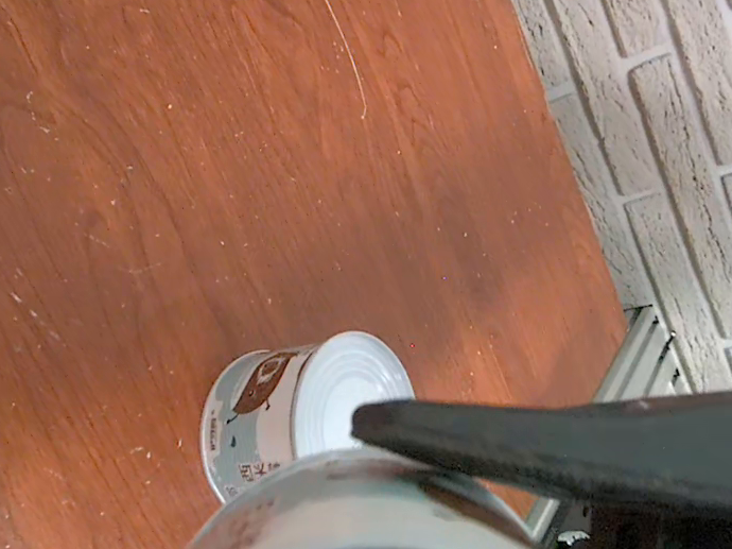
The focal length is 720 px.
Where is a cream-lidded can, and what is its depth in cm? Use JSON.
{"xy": [285, 398], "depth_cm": 28.0}
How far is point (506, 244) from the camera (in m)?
0.537
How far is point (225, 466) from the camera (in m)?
0.301
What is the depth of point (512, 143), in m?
0.572
